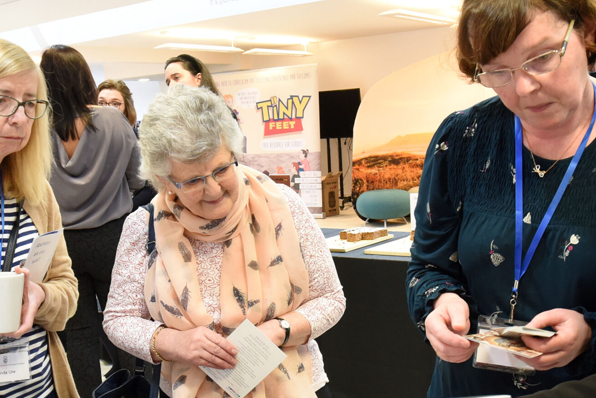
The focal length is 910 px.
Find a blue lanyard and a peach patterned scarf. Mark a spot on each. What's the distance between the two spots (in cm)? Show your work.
Blue lanyard: at (554, 202), depth ≈ 125.8 cm
Peach patterned scarf: at (243, 298), depth ≈ 149.7 cm
Difference across the image ≈ 49.1 cm
Depth difference = 149.7 - 125.8 = 23.9 cm
Total distance = sqrt(difference across the image^2 + depth difference^2) = sqrt(49.1^2 + 23.9^2) = 54.6 cm
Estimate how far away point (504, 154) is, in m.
1.318
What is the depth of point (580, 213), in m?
1.251
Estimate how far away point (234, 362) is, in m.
1.435
